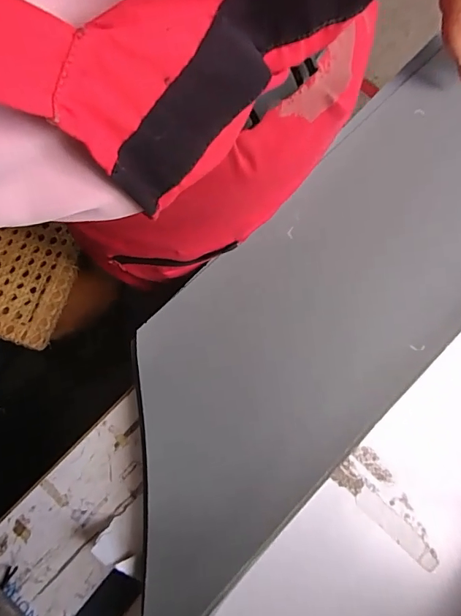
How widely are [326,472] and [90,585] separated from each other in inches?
11.14

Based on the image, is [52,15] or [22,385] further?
[22,385]

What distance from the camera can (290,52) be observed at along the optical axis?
0.245 meters

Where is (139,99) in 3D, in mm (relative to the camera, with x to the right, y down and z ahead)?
(-41, -92, 190)

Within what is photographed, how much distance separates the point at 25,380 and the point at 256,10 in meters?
1.012

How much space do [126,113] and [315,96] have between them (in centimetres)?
16.6

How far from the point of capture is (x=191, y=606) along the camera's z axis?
400mm

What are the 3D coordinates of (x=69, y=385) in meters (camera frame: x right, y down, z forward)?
(-0.424, 0.206, 1.088)

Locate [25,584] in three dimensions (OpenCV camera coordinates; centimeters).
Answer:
(-22.1, 30.0, 43.9)

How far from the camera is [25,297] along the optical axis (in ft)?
2.182

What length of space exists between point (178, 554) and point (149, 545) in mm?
31

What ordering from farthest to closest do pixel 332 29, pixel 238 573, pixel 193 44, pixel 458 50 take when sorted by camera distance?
pixel 458 50 > pixel 238 573 > pixel 332 29 > pixel 193 44

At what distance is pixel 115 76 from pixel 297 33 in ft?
0.365

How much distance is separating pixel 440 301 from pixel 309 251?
16.6 cm

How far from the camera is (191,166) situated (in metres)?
0.232

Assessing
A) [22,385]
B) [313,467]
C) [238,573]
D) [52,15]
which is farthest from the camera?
[22,385]

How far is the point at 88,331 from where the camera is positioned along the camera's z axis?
1.167 meters

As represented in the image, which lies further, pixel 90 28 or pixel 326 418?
pixel 326 418

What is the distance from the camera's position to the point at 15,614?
42.5 cm

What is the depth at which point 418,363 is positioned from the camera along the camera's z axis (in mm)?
508

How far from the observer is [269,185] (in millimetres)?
360

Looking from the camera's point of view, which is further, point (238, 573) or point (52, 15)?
point (238, 573)

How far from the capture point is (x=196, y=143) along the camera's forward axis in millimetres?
222
